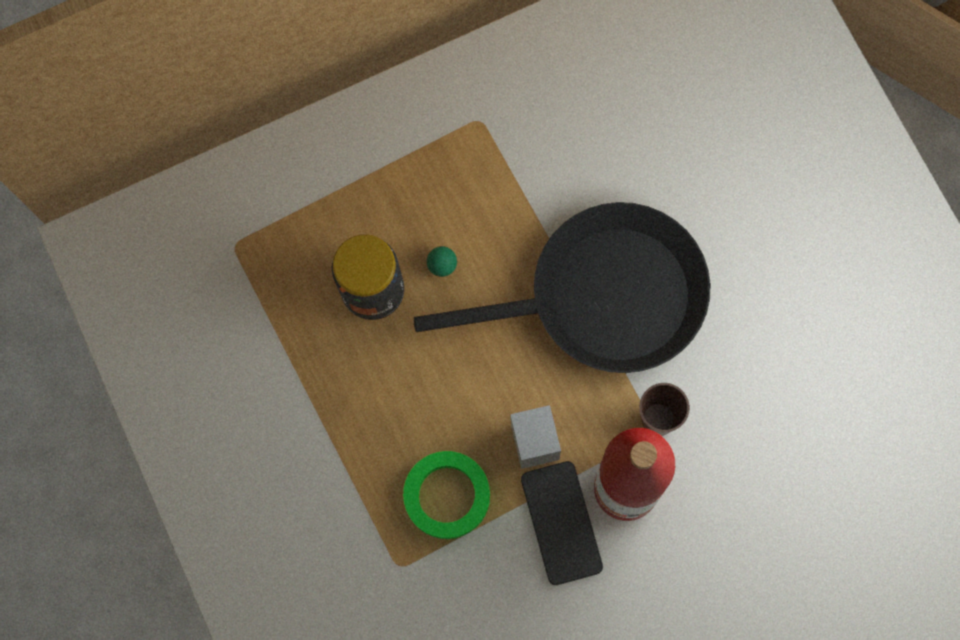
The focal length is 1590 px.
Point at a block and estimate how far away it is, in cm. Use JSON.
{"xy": [535, 437], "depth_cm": 207.9}
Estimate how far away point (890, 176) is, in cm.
223.6
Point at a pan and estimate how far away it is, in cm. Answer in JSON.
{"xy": [611, 289], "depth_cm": 220.3}
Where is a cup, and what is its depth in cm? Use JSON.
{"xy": [664, 408], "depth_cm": 216.3}
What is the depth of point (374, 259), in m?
2.08
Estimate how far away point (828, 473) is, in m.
2.14
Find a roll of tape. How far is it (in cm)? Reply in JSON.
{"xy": [442, 463], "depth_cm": 213.3}
